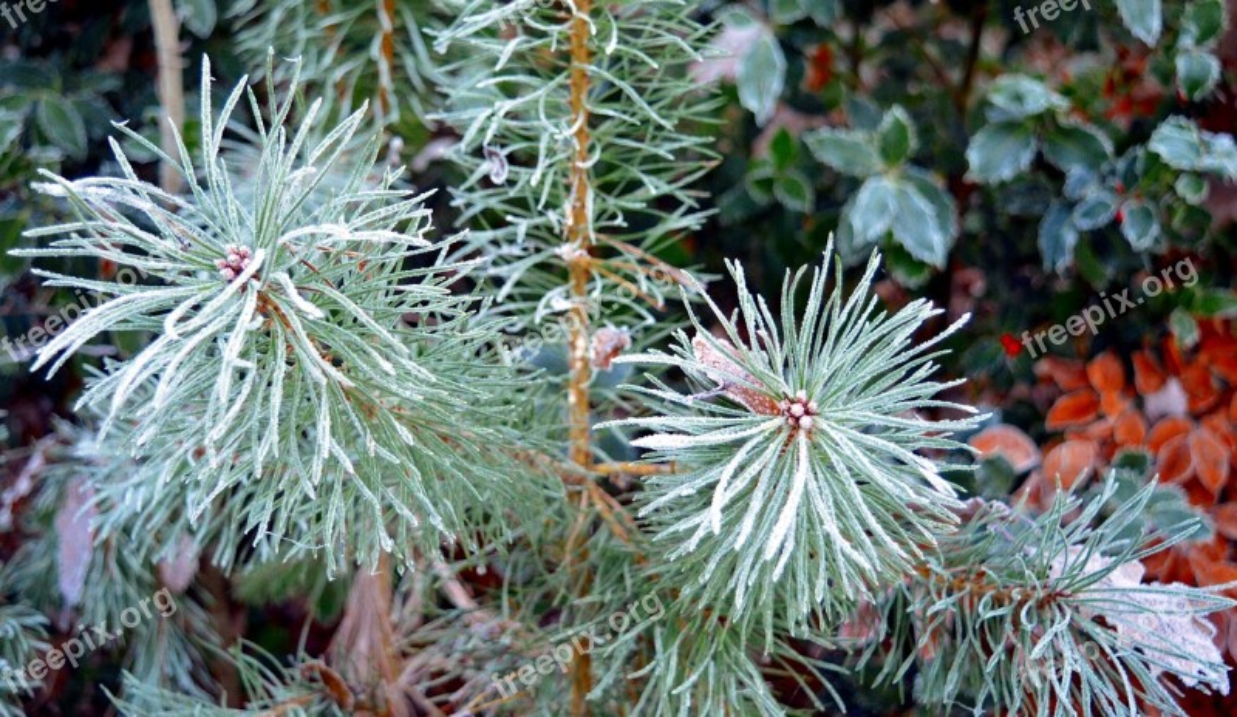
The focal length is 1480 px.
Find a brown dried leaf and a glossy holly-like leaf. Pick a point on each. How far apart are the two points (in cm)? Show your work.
Brown dried leaf: pixel (74, 540), depth ≈ 61.3 cm
Glossy holly-like leaf: pixel (763, 78), depth ≈ 63.0 cm
Difference across the image ≈ 34.6 cm
Depth difference = 63.0 - 61.3 = 1.7 cm
Total distance = √(difference across the image² + depth difference²) = √(34.6² + 1.7²) = 34.6 cm
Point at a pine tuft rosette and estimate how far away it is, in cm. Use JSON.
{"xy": [798, 450], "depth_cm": 39.1}
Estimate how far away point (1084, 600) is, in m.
0.440
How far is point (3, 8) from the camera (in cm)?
70.7
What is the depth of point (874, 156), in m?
0.636
